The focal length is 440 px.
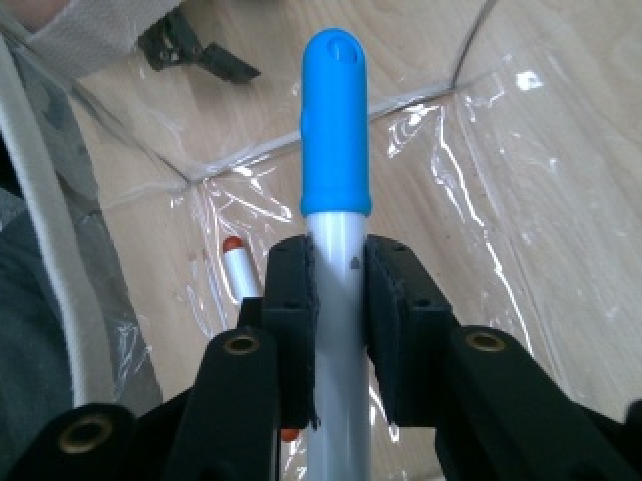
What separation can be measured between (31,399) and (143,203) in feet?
0.49

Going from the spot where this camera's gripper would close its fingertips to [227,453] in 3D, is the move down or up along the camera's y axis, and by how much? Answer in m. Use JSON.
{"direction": "down", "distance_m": 0.018}

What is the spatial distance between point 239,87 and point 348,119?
0.23m

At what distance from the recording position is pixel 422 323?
75 millimetres

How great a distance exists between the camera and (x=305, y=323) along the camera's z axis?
74 mm

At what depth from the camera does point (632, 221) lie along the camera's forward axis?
0.28 meters

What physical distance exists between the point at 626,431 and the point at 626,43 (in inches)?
13.04

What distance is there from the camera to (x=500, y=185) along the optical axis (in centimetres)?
29.3

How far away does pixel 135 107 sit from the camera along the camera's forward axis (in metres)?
0.32

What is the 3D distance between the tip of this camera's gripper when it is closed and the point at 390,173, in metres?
0.20

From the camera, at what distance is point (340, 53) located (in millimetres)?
116

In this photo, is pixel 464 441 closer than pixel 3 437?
Yes

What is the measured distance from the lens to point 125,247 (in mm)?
308

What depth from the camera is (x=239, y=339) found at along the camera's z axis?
0.07 meters

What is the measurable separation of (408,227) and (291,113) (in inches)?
4.59

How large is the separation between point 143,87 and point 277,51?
106 mm

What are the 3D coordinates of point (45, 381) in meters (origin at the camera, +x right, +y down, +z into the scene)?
(-0.186, 0.096, 0.284)

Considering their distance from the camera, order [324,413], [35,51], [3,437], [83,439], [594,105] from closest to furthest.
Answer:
[83,439], [324,413], [35,51], [3,437], [594,105]

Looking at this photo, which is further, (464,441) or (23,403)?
(23,403)

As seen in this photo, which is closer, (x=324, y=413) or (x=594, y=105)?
(x=324, y=413)

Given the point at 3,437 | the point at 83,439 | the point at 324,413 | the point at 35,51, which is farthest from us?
the point at 3,437

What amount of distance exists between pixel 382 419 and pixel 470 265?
0.371 feet

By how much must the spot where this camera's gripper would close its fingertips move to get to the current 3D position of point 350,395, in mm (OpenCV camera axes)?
(3, 27, -19)

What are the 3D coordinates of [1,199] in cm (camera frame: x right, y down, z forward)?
(-77.2, -9.9, 100.9)

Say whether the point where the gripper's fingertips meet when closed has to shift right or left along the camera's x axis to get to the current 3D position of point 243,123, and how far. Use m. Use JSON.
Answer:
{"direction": "left", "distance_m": 0.060}

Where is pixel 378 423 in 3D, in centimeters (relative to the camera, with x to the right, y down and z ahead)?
(3.6, 11.5, 27.5)

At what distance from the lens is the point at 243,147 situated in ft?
1.03
